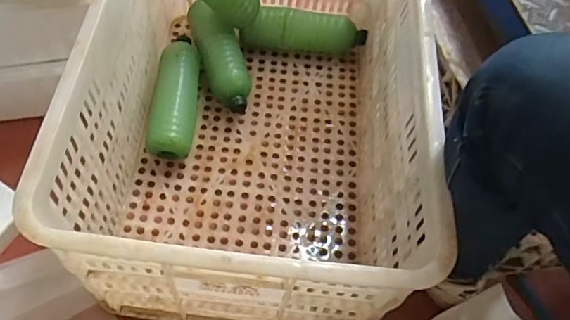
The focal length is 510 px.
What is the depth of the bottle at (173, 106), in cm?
87.7
